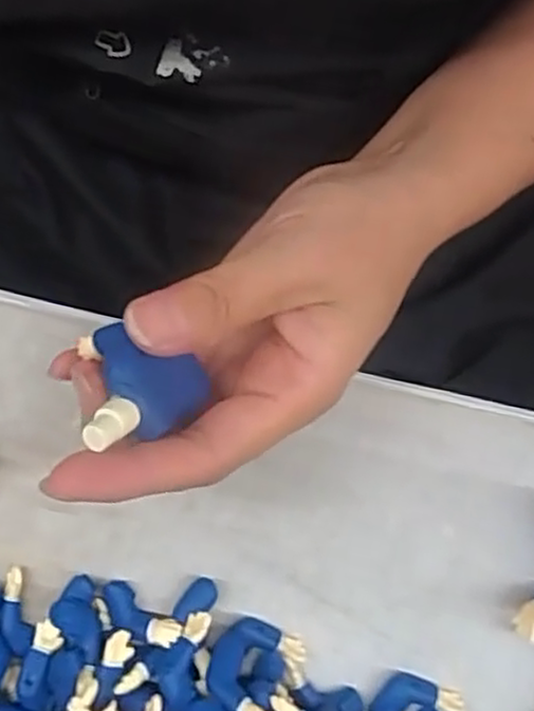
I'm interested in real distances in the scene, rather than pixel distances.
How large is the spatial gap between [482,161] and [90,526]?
174 millimetres

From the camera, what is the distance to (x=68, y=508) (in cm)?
24.1

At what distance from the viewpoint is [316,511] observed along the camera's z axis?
0.812ft

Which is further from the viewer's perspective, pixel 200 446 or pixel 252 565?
pixel 252 565

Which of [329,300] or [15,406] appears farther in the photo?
[15,406]

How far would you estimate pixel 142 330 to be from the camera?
183 mm

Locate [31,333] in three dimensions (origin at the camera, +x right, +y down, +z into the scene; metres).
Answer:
(-0.081, -0.008, 0.250)

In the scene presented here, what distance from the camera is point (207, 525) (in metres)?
0.244

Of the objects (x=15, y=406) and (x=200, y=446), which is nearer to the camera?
(x=200, y=446)

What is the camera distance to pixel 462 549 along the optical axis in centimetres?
25.0

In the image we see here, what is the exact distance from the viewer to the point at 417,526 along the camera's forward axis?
249mm

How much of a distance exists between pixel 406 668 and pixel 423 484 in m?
0.056

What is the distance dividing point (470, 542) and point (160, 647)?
0.104 meters

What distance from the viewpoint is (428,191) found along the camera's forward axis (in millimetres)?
227

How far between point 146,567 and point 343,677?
0.229 feet

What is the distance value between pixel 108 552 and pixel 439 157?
0.539ft

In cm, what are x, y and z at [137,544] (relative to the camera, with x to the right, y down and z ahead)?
(-4.2, 6.0, 24.1)

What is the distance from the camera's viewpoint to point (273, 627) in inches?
9.42

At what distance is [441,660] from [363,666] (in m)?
0.024

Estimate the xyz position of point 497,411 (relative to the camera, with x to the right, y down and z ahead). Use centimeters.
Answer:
(7.8, 1.8, 26.1)

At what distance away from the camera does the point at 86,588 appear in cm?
23.0
